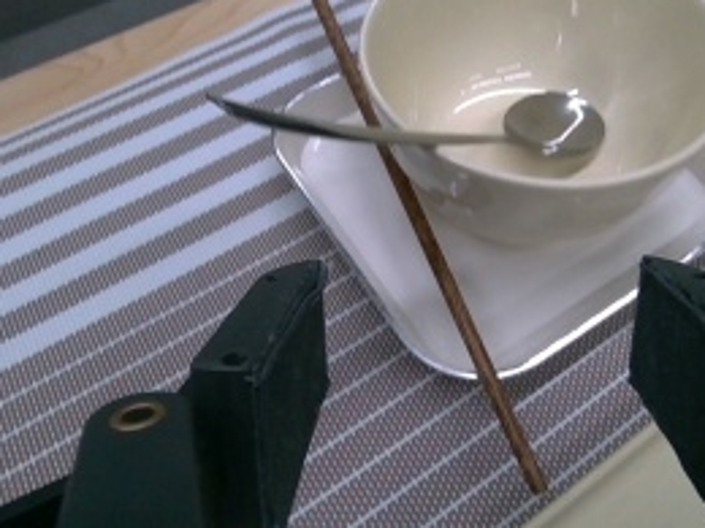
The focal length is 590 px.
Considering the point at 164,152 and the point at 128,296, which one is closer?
the point at 128,296

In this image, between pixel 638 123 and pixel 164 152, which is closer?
pixel 638 123

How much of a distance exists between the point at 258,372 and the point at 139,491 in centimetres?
1.8

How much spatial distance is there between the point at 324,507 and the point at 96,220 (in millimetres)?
151

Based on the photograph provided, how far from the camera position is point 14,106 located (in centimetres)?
32.9

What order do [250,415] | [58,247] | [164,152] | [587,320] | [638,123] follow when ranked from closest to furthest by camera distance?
1. [250,415]
2. [587,320]
3. [638,123]
4. [58,247]
5. [164,152]

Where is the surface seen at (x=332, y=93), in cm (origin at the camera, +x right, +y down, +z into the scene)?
(-0.8, -7.5, 26.0)

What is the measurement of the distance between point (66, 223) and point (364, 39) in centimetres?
14.8

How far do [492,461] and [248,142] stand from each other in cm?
17.0

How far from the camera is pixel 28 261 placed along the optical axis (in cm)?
24.7

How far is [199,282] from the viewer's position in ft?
0.761

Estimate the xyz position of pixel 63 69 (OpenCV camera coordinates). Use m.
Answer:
(-0.157, -0.108, 0.344)

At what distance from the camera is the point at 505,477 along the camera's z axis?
17.9 centimetres

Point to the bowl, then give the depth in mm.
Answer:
[549, 52], 233 mm

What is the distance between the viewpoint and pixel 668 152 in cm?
19.4

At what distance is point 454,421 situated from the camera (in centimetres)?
19.1

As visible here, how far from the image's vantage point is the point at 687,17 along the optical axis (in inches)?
7.53

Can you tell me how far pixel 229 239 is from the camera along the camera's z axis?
24.1cm
